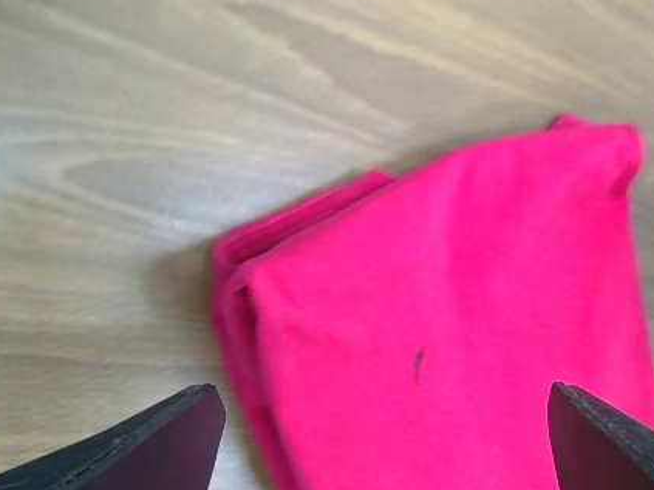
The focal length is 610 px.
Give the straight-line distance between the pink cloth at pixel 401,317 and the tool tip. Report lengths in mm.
116
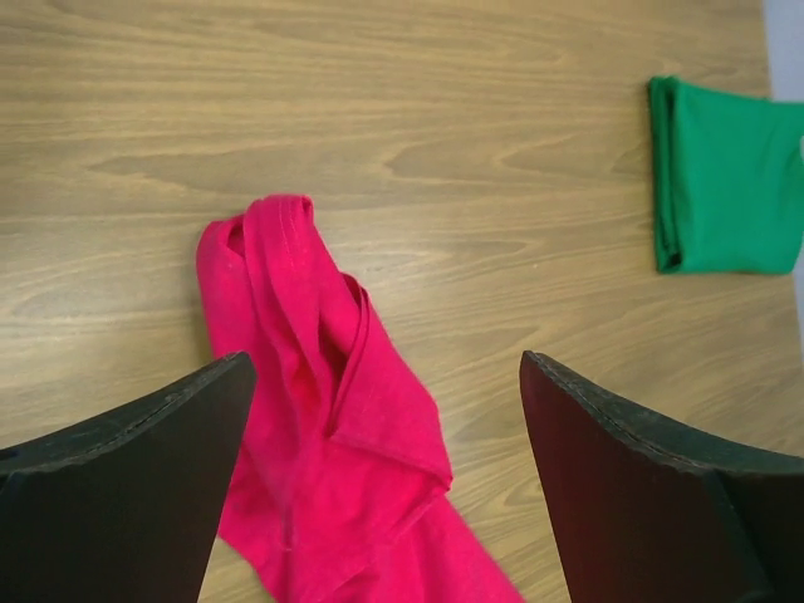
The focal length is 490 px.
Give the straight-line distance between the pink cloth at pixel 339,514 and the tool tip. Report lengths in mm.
217
